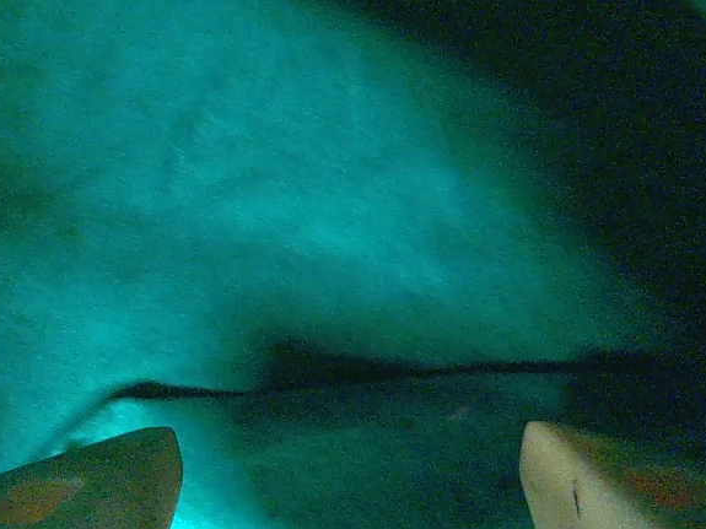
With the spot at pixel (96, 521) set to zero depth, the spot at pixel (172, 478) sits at 26mm.
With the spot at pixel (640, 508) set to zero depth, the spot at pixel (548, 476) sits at 22mm.
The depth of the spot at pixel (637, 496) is 65mm.
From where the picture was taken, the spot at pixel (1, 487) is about 68mm away.
